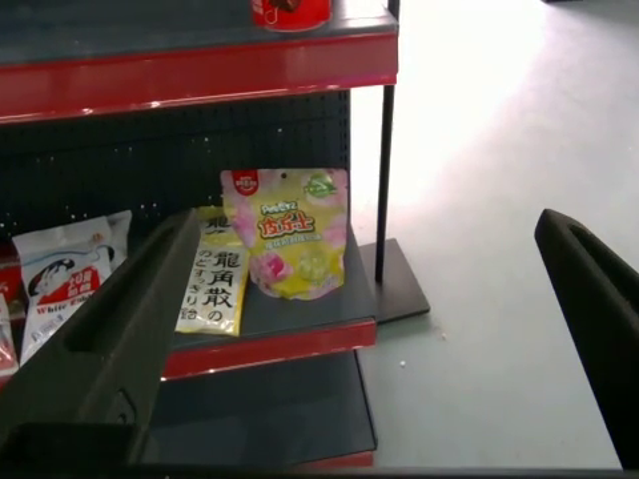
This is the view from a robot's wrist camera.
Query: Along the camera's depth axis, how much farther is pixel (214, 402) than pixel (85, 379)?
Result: 903 mm.
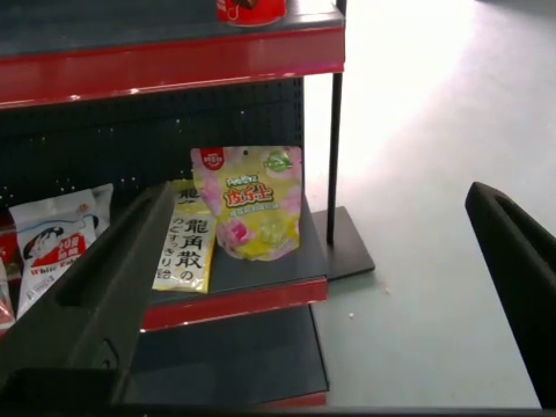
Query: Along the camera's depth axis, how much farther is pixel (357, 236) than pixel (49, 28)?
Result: 915 mm.
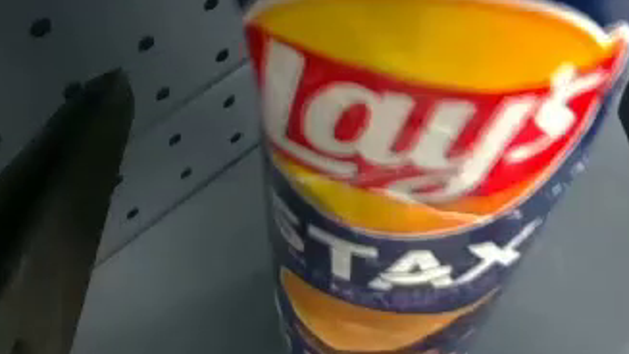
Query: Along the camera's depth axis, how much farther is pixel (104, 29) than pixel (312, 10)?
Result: 122 mm.
